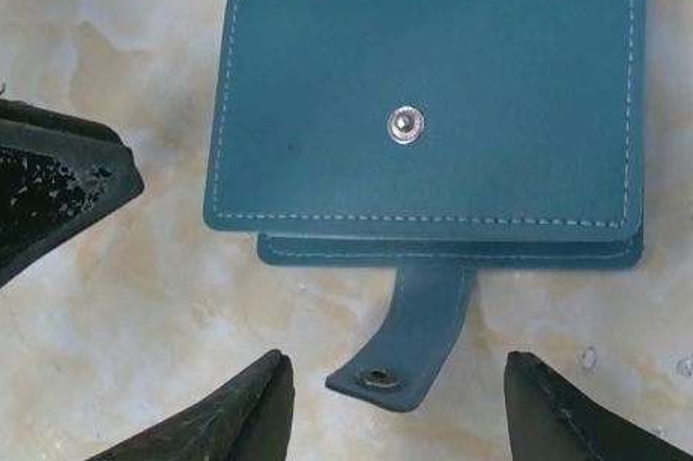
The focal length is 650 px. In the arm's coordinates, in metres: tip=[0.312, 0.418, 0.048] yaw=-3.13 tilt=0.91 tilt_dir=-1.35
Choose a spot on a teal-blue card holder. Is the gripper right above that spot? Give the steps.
Teal-blue card holder: at (429, 137)
Spot straight below the gripper: (414, 356)
Offset right in the image ≈ 0.007 m
Offset up in the image ≈ 0.051 m
Image right, in the arm's axes = (cos(yaw), sin(yaw)) = (cos(-3.13), sin(-3.13)) = (-1.000, -0.012)
Image up, in the arm's axes = (-sin(yaw), cos(yaw)) = (0.012, -1.000)
Move = offset right × image right + offset up × image up = 0.007 × (-1.000, -0.012) + 0.051 × (0.012, -1.000) = (-0.006, -0.051) m
New position = tip + move = (0.312, 0.418) + (-0.006, -0.051) = (0.306, 0.367) m
Length of the move = √((-0.006)² + (-0.051)²) = 0.051 m
Lined up (within 0.02 m)? 0.051 ≥ 0.02, so no
